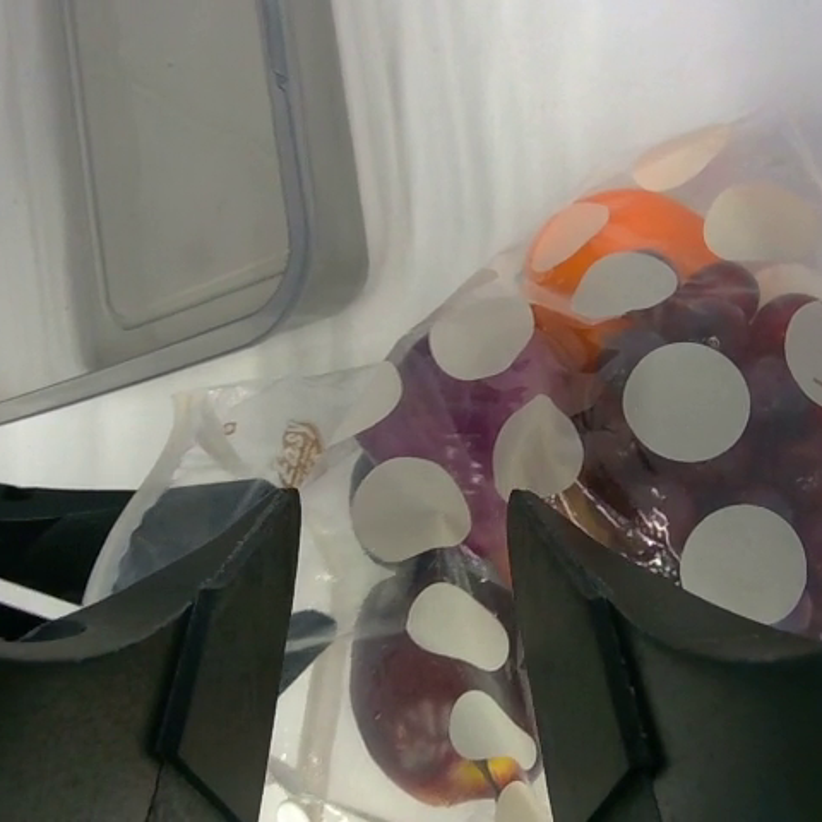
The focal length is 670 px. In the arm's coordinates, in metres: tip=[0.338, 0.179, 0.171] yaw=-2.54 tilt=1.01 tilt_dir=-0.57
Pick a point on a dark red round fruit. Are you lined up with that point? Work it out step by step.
Dark red round fruit: at (810, 471)
Going straight down, the gripper lands at: (476, 492)
Error right in the picture ≈ 0.078 m
Error up in the picture ≈ 0.006 m
Picture right, in the arm's axes = (cos(yaw), sin(yaw)) = (cos(-2.54), sin(-2.54)) = (-0.824, -0.566)
Picture up, in the arm's axes = (-sin(yaw), cos(yaw)) = (0.566, -0.824)
Move = error right * picture right + error up * picture up = 0.078 * (-0.824, -0.566) + 0.006 * (0.566, -0.824) = (-0.061, -0.049) m
New position = tip + move = (0.338, 0.179) + (-0.061, -0.049) = (0.277, 0.130) m
Distance to move = sqrt((-0.061)^2 + (-0.049)^2) = 0.078 m
Lined up (within 0.02 m)? 0.078 >= 0.02, so no
